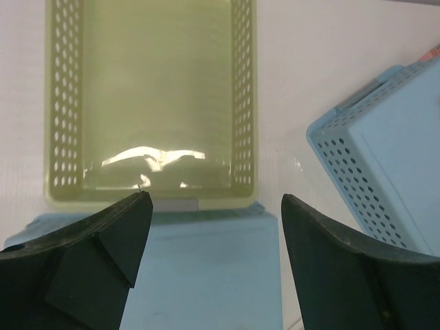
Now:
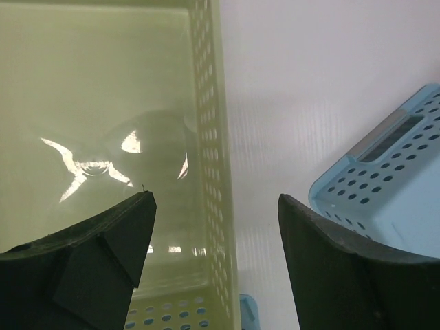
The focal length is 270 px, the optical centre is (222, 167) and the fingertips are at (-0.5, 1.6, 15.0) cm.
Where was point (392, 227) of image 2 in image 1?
[361, 136]
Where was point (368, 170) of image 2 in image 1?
[348, 112]
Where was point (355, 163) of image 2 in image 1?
[339, 112]
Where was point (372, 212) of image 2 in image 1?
[348, 126]
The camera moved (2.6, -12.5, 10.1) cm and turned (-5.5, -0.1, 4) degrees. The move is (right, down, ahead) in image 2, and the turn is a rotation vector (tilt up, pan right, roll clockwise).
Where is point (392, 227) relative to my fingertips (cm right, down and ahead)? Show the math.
In image 1: (361, 136)
Lens distortion: small
Without the rotation = (361, 136) rotated by (5.5, 0.1, -4) degrees = (361, 99)
Parallax in y = 99 - 227 = -128 px
Pixels from centre = 99 - 167 = -68 px
Depth = (focal length · move down - pixels from centre · move ahead) / parallax = (270 · (-12.5) - (-68) · 10.1) / (-128) = (-3375 - (-686.8)) / (-128) = -2688.2 / (-128) = 21.0 cm
Right of the camera = (x - centre x) · depth / focal length = (392 - 222) · 21.0 / 270 = 13.2 cm
Down from the camera = (y - centre y) · depth / focal length = (227 - 167) · 21.0 / 270 = 4.7 cm
From the fingertips = (right, down, depth) - fingertips = (13.2, 4.7, 21.0) - (-0.5, 1.6, 15.0) = (13.7, 3.1, 6.0) cm
Would the fingertips close on that exact spot? no
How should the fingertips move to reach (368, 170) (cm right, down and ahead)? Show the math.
In image 1: (348, 112)
Lens distortion: small
Without the rotation = (348, 112) rotated by (5.5, 0.1, -4) degrees = (347, 75)
Parallax in y = 75 - 170 = -95 px
Pixels from centre = 75 - 167 = -92 px
Depth = (focal length · move down - pixels from centre · move ahead) / parallax = (270 · (-12.5) - (-92) · 10.1) / (-95) = (-3375 - (-929.2)) / (-95) = -2445.8 / (-95) = 25.7 cm
Right of the camera ≈ 14.0 cm
Down from the camera ≈ 0.2 cm
From the fingertips = (right, down, depth) - fingertips = (14.0, 0.2, 25.7) - (-0.5, 1.6, 15.0) = (14.5, -1.4, 10.7) cm
Would the fingertips close on that exact spot? no
